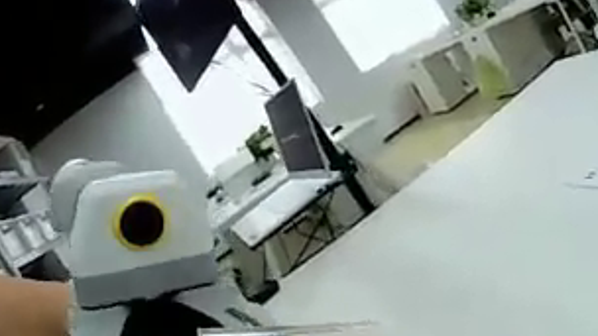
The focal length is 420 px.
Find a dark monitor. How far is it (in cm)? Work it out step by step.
Location: (288, 112)
Opposite edges: (279, 89), (307, 169)
Apparent size = √((307 − 279)² + (169 − 89)²) = 85 px
True size ≈ 22.2 cm
Depth = focal length × true size / apparent size = 420 × 22.2 / 85 = 109.7 cm
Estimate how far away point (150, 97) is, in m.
4.443
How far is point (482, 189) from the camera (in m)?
0.665
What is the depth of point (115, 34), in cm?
378.6
